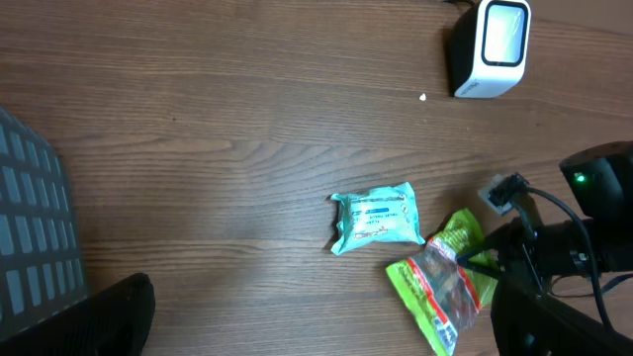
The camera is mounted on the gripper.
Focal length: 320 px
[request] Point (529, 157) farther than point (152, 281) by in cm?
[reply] The extra depth of point (529, 157) over point (152, 281) is 15.1 cm.
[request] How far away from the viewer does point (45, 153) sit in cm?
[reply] Seen from the camera, point (45, 153) lies at a depth of 30.4 cm.
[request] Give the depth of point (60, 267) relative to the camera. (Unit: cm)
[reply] The distance between the lens and point (60, 267) is 27.7 cm.
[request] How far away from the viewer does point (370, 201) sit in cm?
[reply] Point (370, 201) appears at a camera distance of 40.2 cm.
